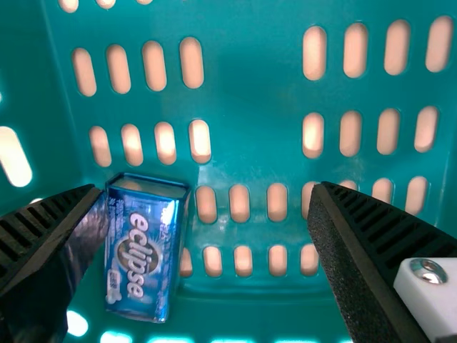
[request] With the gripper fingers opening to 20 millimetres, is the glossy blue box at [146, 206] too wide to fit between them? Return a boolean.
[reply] true
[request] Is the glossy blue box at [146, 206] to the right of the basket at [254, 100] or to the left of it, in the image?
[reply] left
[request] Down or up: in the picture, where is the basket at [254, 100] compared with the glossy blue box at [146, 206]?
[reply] up
